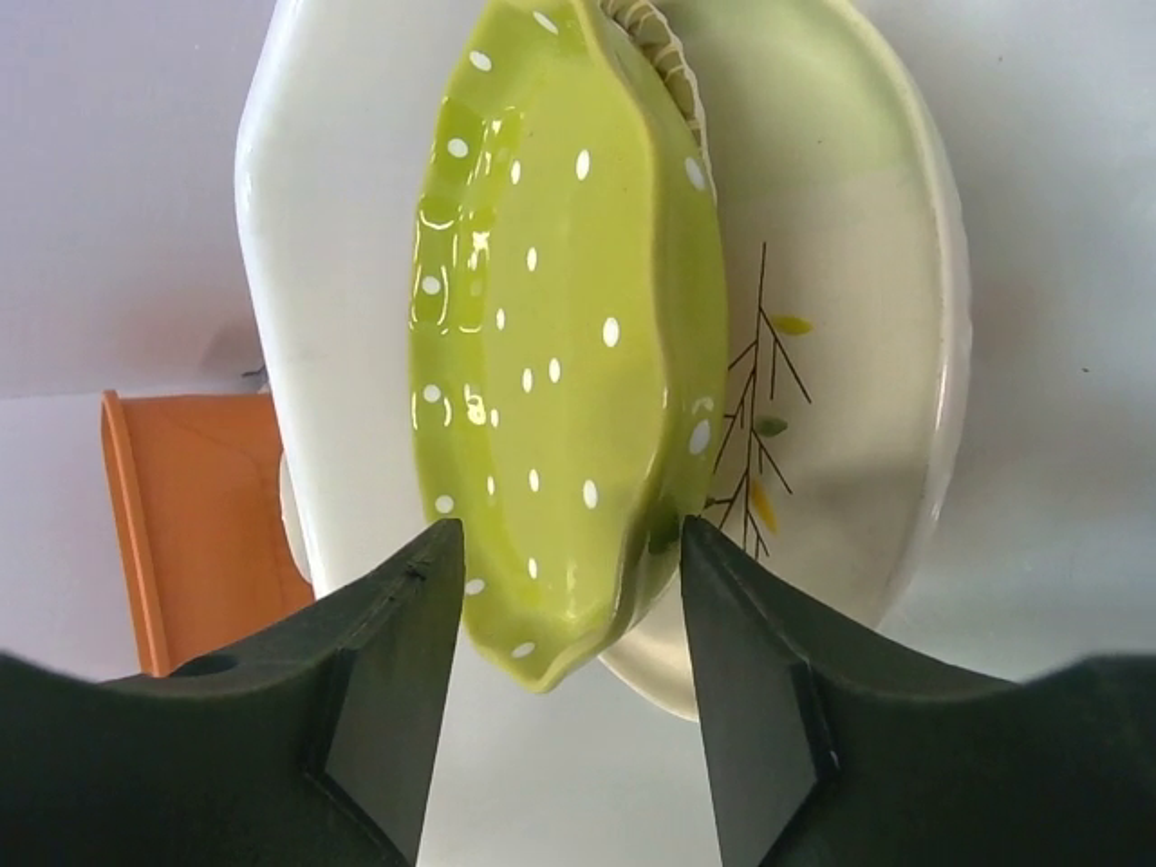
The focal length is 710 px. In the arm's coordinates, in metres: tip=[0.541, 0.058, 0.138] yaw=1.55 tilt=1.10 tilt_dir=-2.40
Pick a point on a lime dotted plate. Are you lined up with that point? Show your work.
Lime dotted plate: pixel (568, 315)
Where the gripper would land, going straight down: (746, 495)
Offset right in the image ≈ -0.045 m
Offset up in the image ≈ 0.045 m
Image right, in the arm's axes = (cos(yaw), sin(yaw)) = (cos(1.55), sin(1.55)) = (0.021, 1.000)
Image up, in the arm's axes = (-sin(yaw), cos(yaw)) = (-1.000, 0.021)
Move = offset right * image right + offset up * image up = -0.045 * (0.021, 1.000) + 0.045 * (-1.000, 0.021) = (-0.046, -0.044) m
Goal = tip + move = (0.541, 0.058) + (-0.046, -0.044) = (0.495, 0.014) m
Distance to move = sqrt((-0.046)^2 + (-0.044)^2) = 0.064 m
Lined up (within 0.02 m)? 0.064 >= 0.02, so no
